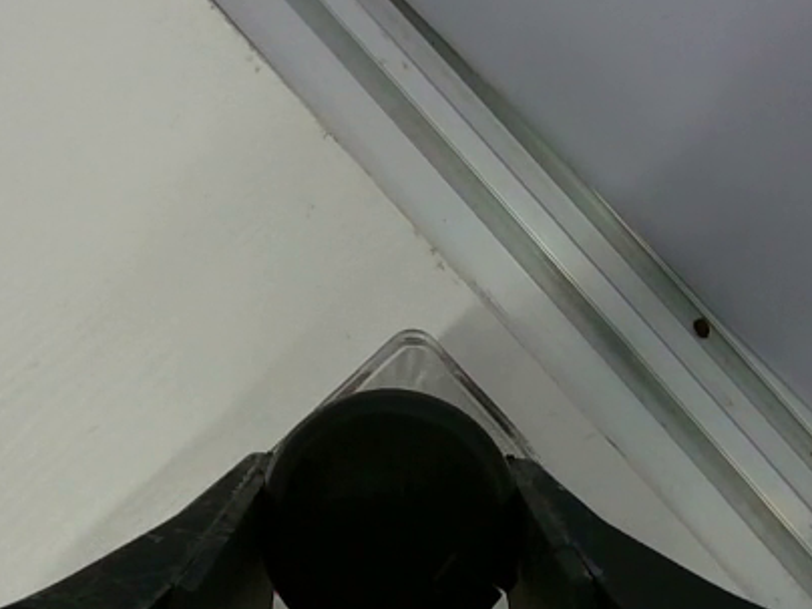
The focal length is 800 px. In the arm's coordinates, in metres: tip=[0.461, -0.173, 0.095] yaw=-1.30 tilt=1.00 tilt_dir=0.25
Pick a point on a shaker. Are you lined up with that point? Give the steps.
Shaker: pixel (386, 523)
Where the gripper would land, going straight down: (389, 473)
Gap right in the picture ≈ 0.000 m
Gap up in the picture ≈ -0.008 m
Picture right, in the arm's axes = (cos(yaw), sin(yaw)) = (cos(-1.30), sin(-1.30)) = (0.267, -0.964)
Picture up, in the arm's axes = (-sin(yaw), cos(yaw)) = (0.964, 0.267)
Move = gap right * picture right + gap up * picture up = 0.000 * (0.267, -0.964) + (-0.008) * (0.964, 0.267) = (-0.008, -0.002) m
New position = tip + move = (0.461, -0.173) + (-0.008, -0.002) = (0.453, -0.175) m
Distance to move = sqrt((-0.008)^2 + (-0.002)^2) = 0.008 m
Lined up (within 0.02 m)? 0.008 < 0.02, so yes
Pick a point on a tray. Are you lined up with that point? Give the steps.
Tray: pixel (433, 358)
Where the gripper would land, going straight down: (389, 473)
Gap right in the picture ≈ 0.014 m
Gap up in the picture ≈ 0.037 m
Picture right, in the arm's axes = (cos(yaw), sin(yaw)) = (cos(-1.30), sin(-1.30)) = (0.267, -0.964)
Picture up, in the arm's axes = (-sin(yaw), cos(yaw)) = (0.964, 0.267)
Move = gap right * picture right + gap up * picture up = 0.014 * (0.267, -0.964) + 0.037 * (0.964, 0.267) = (0.039, -0.004) m
New position = tip + move = (0.461, -0.173) + (0.039, -0.004) = (0.500, -0.177) m
Distance to move = sqrt(0.039^2 + (-0.004)^2) = 0.039 m
Lined up (within 0.02 m)? 0.039 >= 0.02, so no
